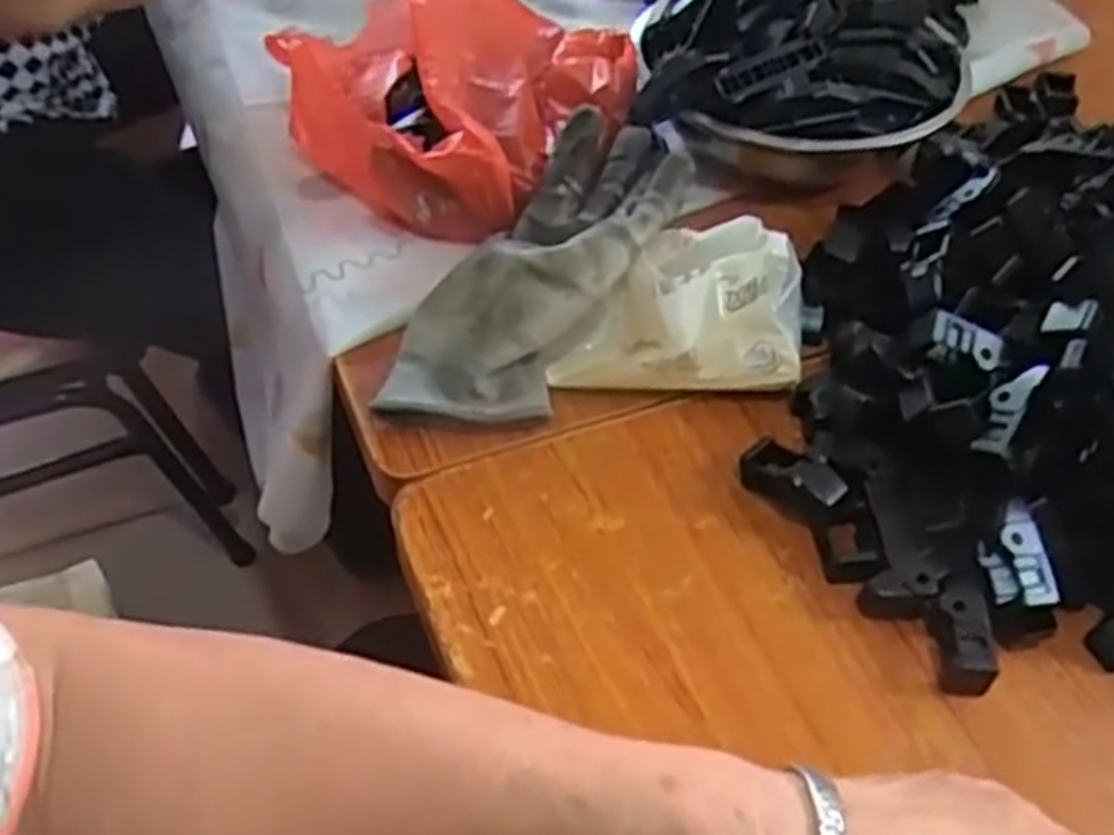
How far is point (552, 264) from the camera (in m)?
0.541
